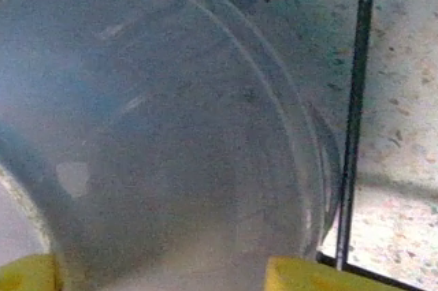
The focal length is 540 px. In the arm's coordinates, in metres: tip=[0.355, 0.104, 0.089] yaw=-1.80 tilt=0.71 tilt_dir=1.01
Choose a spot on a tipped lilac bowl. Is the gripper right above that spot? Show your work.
Tipped lilac bowl: at (132, 137)
Where the gripper would land: (196, 263)
Offset right in the picture: about -0.011 m
Offset up in the picture: about 0.024 m
Picture right, in the arm's axes = (cos(yaw), sin(yaw)) = (cos(-1.80), sin(-1.80)) = (-0.227, -0.974)
Picture up, in the arm's axes = (-sin(yaw), cos(yaw)) = (0.974, -0.227)
Move = offset right * picture right + offset up * picture up = -0.011 * (-0.227, -0.974) + 0.024 * (0.974, -0.227) = (0.026, 0.005) m
Goal = tip + move = (0.355, 0.104) + (0.026, 0.005) = (0.381, 0.109) m
Distance to move = sqrt(0.026^2 + 0.005^2) = 0.026 m
Lined up (within 0.02 m)? 0.026 >= 0.02, so no
